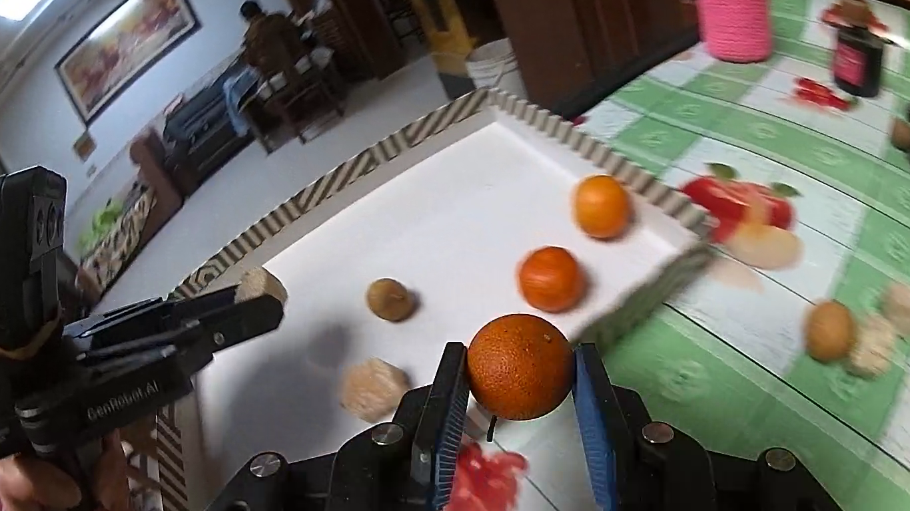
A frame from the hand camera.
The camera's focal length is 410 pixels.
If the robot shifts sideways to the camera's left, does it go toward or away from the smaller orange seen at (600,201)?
away from
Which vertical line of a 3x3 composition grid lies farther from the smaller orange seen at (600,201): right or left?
left
